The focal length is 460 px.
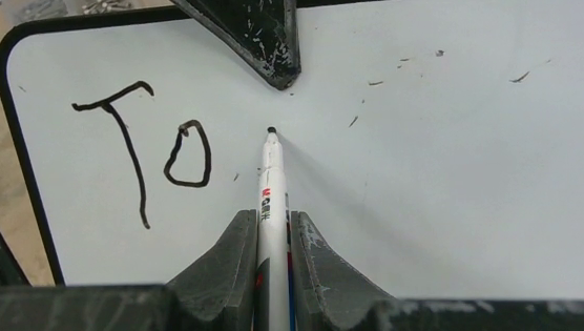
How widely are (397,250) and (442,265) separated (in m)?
0.02

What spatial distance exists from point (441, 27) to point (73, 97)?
146mm

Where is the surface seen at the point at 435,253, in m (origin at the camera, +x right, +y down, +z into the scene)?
(0.059, 0.036, 0.192)

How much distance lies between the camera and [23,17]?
49.6 cm

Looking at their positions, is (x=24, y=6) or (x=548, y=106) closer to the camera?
(x=548, y=106)

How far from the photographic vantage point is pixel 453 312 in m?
0.04

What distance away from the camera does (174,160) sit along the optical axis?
0.19 meters

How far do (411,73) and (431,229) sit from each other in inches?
2.55

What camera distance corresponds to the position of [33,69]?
0.18 m

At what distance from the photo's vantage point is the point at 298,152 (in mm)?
184

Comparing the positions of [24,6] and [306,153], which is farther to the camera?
[24,6]

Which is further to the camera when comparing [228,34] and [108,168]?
[108,168]

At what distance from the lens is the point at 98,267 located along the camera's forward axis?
0.20 m

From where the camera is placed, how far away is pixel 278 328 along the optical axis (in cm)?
10.1

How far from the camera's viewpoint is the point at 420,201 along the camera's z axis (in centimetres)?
18.6

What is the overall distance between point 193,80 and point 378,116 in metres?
0.07

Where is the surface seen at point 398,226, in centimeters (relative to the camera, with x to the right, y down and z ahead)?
(4.4, 2.5, 19.0)
